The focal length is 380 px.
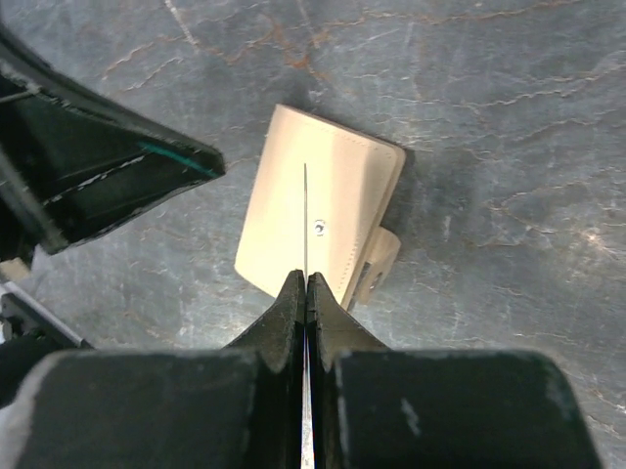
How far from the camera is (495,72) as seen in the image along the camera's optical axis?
16.5 centimetres

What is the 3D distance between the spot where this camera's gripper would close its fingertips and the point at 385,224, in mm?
72

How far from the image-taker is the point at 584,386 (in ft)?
0.56

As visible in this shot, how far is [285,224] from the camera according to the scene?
21.8 cm

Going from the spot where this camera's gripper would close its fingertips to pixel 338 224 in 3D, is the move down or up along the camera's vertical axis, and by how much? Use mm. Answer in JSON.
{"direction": "up", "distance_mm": 24}

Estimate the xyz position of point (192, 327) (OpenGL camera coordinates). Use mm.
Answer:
(-93, -72, -300)

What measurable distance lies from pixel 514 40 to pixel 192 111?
0.633 ft

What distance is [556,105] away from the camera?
0.513ft

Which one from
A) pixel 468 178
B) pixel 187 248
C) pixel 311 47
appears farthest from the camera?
pixel 187 248

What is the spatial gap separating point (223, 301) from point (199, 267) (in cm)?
3.2

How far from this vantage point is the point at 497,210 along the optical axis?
0.17 meters

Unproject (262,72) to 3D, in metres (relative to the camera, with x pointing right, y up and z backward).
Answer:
(-0.029, 0.096, -0.224)

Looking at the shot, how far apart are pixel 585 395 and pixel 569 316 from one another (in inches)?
1.47

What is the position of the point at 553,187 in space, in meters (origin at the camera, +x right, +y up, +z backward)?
(0.103, 0.021, -0.162)

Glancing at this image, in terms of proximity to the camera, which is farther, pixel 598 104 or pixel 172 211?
pixel 172 211

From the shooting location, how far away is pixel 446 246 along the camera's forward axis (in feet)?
0.62

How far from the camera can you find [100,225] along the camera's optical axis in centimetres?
17.2

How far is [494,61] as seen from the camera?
16.4 centimetres

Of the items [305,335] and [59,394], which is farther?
[305,335]

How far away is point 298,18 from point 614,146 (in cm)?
16.2

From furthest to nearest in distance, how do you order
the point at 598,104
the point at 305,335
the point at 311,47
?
the point at 311,47 → the point at 598,104 → the point at 305,335

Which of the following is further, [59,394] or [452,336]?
[452,336]

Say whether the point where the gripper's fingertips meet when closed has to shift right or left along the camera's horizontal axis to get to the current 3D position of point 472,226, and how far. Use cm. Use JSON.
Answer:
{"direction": "right", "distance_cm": 7.9}

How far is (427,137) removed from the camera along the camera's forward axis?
0.18m

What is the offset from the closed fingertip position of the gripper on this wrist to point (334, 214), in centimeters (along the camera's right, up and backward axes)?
(1.4, 2.9, -5.2)

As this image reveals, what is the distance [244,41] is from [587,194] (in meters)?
0.20

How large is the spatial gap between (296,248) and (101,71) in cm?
22.4
